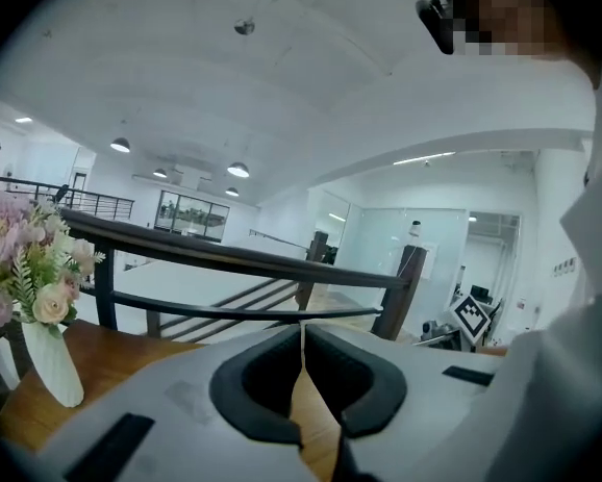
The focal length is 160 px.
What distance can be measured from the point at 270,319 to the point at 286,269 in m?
0.21

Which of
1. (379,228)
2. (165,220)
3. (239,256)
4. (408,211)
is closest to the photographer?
(239,256)

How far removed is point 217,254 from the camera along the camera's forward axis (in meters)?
0.43

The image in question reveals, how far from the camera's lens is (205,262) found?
42.0 cm

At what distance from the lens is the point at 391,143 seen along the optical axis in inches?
51.95

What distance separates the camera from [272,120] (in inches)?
116.43

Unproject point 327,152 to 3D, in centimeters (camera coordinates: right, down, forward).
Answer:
(42.4, -142.0, 233.2)

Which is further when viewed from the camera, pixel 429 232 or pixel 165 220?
pixel 165 220

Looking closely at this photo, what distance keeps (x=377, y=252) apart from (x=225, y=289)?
10.418 feet

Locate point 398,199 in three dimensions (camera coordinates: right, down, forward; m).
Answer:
(2.155, -0.939, 3.140)

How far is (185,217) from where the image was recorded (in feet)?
18.18

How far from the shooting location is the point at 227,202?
607.7cm

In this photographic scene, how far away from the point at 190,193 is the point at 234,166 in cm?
377.7

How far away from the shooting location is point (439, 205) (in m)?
2.36

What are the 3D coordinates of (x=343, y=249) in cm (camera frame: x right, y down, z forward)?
(106.0, 20.6, 388.1)

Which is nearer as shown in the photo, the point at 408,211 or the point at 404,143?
the point at 404,143

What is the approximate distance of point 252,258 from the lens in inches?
18.97

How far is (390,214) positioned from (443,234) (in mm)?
1272

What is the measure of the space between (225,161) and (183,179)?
1713 mm

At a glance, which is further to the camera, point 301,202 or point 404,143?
point 301,202

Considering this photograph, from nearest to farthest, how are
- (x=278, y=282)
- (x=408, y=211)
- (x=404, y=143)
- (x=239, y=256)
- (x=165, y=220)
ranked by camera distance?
(x=239, y=256)
(x=404, y=143)
(x=278, y=282)
(x=408, y=211)
(x=165, y=220)

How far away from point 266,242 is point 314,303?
165.0 cm

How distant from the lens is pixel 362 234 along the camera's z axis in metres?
3.87
